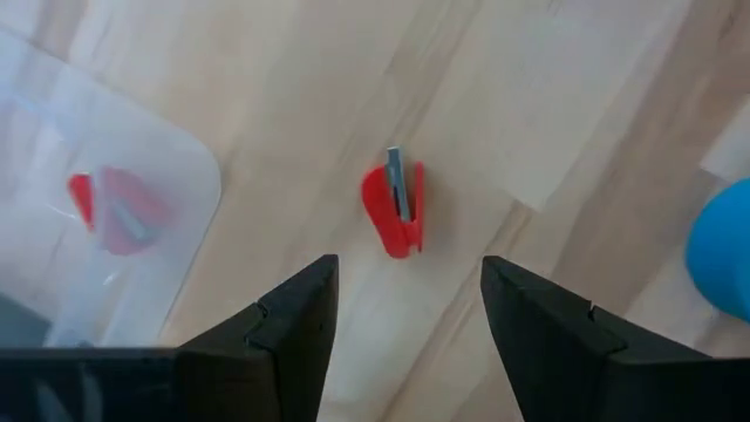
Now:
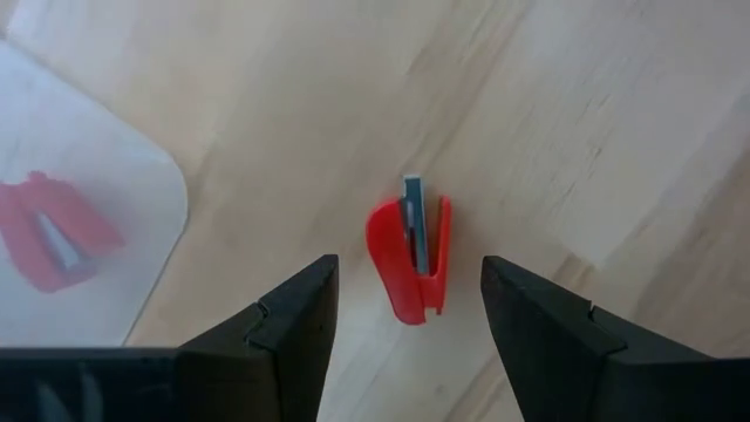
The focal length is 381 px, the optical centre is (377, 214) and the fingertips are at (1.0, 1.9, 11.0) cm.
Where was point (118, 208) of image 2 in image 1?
[168, 189]
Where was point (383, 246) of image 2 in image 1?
[374, 202]
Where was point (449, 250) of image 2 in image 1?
[423, 202]
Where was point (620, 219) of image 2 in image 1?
[551, 173]
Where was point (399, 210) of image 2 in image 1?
[384, 174]
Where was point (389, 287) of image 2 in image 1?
[381, 232]
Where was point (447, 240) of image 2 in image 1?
[421, 195]
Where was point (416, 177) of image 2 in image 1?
[395, 148]
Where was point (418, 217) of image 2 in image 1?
[399, 178]
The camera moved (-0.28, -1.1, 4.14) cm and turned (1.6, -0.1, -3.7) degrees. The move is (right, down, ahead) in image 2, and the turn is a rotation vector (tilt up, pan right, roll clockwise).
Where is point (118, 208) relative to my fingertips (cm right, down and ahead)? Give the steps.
In image 1: (168, 189)
Lens distortion: small
Corrected for the turn = (168, 189) rotated by (-1.6, 0.1, 3.7) degrees = (171, 186)
Disparity in x = 171 - 118 = 53 px
Pixels from centre = 171 - 377 = -206 px
Depth = (focal length * move right - pixels from centre * move ahead) / disparity = (381 * (-0.28) - (-206) * 4.14) / 53 = (-106.68 - (-852.84)) / 53 = 746.16 / 53 = 14.1 cm
Right of the camera = (x - centre x) * depth / focal length = (118 - 377) * 14.1 / 381 = -9.6 cm
Down from the camera = (y - centre y) * depth / focal length = (208 - 214) * 14.1 / 381 = -0.2 cm
From the fingertips = (right, down, depth) - fingertips = (-9.6, -0.2, 14.1) - (1.0, 1.9, 11.0) = (-10.6, -2.1, 3.1) cm
Between the fingers? no
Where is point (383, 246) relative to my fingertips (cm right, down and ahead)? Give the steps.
In image 1: (374, 202)
Lens distortion: small
Corrected for the turn = (374, 202) rotated by (-1.6, 0.1, 3.7) degrees = (375, 212)
Disparity in y = 212 - 246 = -34 px
Pixels from centre = 212 - 214 = -2 px
Depth = (focal length * move down - pixels from centre * move ahead) / disparity = (381 * (-1.1) - (-2) * 4.14) / (-34) = (-419.1 - (-8.28)) / (-34) = -410.82 / (-34) = 12.1 cm
Right of the camera = (x - centre x) * depth / focal length = (383 - 377) * 12.1 / 381 = 0.2 cm
Down from the camera = (y - centre y) * depth / focal length = (246 - 214) * 12.1 / 381 = 1.0 cm
From the fingertips = (right, down, depth) - fingertips = (0.2, 1.0, 12.1) - (1.0, 1.9, 11.0) = (-0.8, -0.9, 1.1) cm
Between the fingers? maybe
